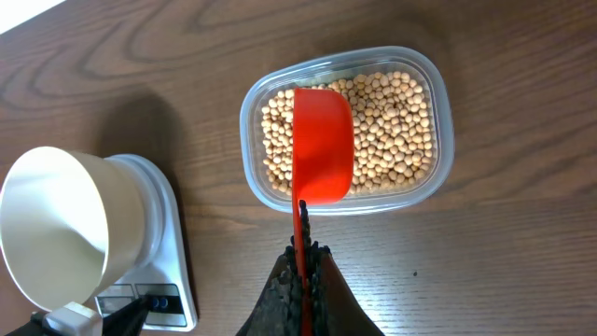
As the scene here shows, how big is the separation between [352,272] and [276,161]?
0.136 m

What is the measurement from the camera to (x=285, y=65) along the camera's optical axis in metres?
0.317

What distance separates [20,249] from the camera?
1.102 ft

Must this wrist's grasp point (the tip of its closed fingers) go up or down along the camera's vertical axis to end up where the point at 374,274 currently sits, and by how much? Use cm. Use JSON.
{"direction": "down", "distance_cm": 7.0}

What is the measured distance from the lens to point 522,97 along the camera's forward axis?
0.806ft

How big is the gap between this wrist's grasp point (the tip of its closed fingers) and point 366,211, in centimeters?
14.4

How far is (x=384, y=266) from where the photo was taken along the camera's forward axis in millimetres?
288

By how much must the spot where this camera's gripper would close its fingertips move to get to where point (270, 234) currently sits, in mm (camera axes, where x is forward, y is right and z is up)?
(234, -28, -39)

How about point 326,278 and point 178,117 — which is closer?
point 326,278

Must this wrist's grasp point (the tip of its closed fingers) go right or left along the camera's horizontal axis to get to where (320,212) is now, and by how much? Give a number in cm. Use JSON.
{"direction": "right", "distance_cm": 2.0}

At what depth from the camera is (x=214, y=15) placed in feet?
1.130

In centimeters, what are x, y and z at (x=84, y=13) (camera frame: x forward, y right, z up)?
(41.8, -29.5, 21.3)

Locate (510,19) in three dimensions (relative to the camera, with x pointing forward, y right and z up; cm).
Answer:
(24.7, 17.7, 12.1)

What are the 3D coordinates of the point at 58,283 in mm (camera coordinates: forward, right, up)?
(334, -264, -130)

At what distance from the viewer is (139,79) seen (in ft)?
1.269

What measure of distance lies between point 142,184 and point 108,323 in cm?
15.4

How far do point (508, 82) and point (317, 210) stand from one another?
0.626 feet

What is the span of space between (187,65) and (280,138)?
0.180 meters

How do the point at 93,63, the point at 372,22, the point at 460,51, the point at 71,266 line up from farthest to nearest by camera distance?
the point at 93,63 → the point at 71,266 → the point at 372,22 → the point at 460,51

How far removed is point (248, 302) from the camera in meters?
0.341

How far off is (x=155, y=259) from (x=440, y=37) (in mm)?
381

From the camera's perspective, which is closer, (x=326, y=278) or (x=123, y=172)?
(x=326, y=278)

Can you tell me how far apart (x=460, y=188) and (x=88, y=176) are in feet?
1.102

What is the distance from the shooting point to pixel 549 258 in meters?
0.242

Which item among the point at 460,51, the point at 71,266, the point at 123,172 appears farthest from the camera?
the point at 71,266

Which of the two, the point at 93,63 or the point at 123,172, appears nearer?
the point at 123,172

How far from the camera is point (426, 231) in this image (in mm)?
274
